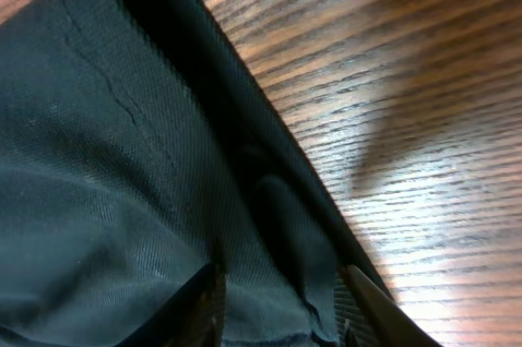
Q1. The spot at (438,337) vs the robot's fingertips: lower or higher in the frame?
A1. lower

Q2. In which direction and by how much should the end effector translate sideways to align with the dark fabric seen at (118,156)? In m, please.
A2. left by 0.050

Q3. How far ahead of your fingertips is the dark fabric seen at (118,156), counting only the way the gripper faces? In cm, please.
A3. 2.8

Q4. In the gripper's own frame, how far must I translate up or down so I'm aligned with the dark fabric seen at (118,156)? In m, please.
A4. up by 0.024

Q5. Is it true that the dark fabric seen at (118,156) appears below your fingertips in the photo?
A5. no

